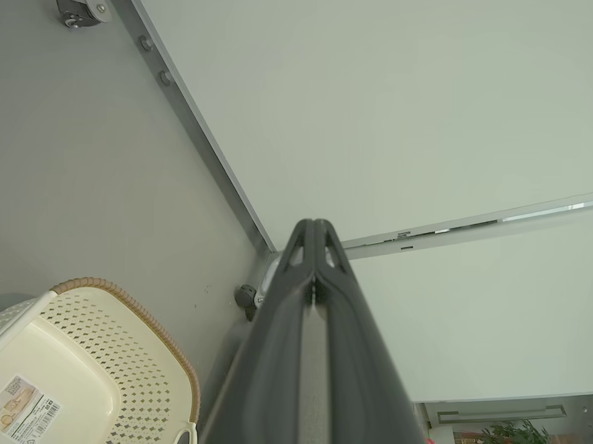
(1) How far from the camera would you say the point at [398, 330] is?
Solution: Depth: 113.7 cm.
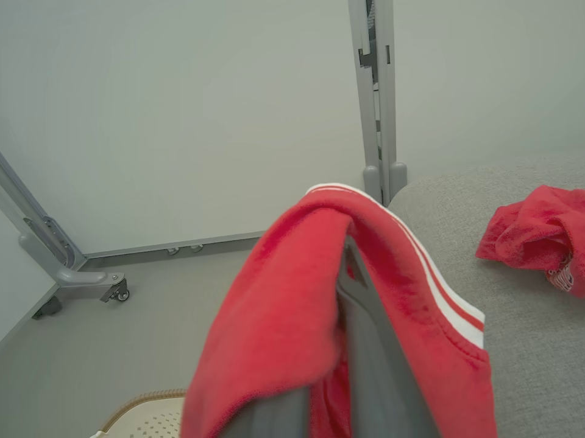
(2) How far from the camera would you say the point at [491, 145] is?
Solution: Depth: 67.6 cm.
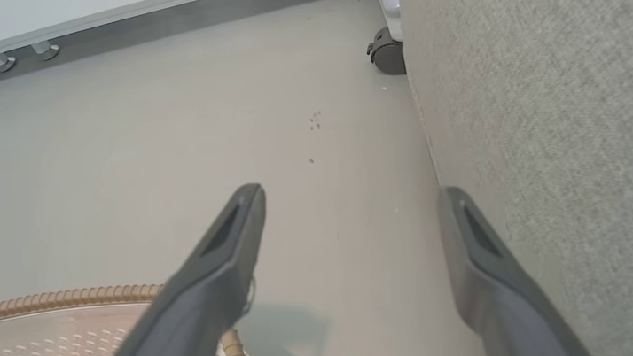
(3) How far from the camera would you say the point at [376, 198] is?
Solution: Depth: 46.6 cm.
